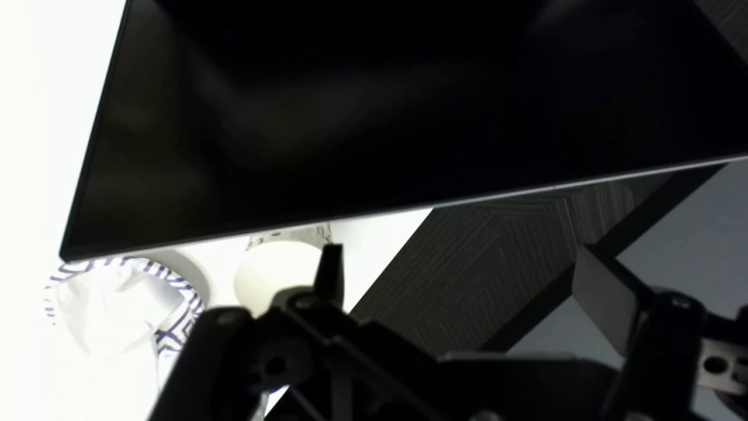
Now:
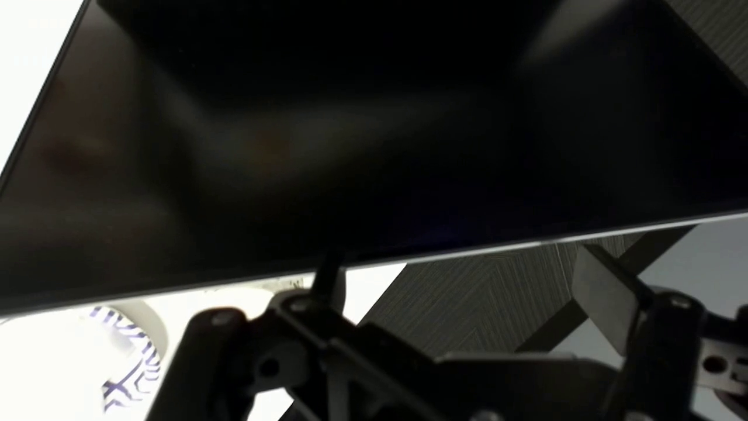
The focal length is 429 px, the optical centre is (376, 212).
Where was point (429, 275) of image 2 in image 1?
[441, 235]
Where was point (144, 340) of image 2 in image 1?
[190, 292]
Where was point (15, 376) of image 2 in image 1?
[79, 325]
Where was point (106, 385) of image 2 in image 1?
[157, 332]
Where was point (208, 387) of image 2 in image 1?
on the gripper
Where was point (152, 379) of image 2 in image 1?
hidden
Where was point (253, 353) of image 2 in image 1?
on the gripper
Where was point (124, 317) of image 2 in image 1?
[172, 271]
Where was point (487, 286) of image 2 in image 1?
[497, 245]
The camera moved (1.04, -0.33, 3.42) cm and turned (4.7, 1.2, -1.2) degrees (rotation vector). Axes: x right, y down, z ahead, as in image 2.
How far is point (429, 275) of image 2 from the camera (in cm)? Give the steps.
Same point in image 1: (441, 235)
Lens distortion: small
Corrected for the turn = (441, 235) rotated by (-4.7, -1.2, 1.2) degrees = (431, 272)
Parallax in y = 272 − 275 = -3 px, too small to triangulate
Depth ≈ 146.2 cm
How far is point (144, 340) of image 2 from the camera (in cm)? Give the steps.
Same point in image 1: (190, 292)
Lens distortion: small
Corrected for the turn = (190, 292) rotated by (-4.7, -1.2, 1.2) degrees = (174, 326)
Parallax in x = 174 − 144 = 30 px
Pixels from centre = 174 − 376 = -202 px
Depth = (focal length × move right − pixels from centre × move ahead) ÷ parallax = (429 × 1.04 − (-202) × 3.42) ÷ 30 = (446.16 − (-690.84)) ÷ 30 = 1137 ÷ 30 = 37.9 cm
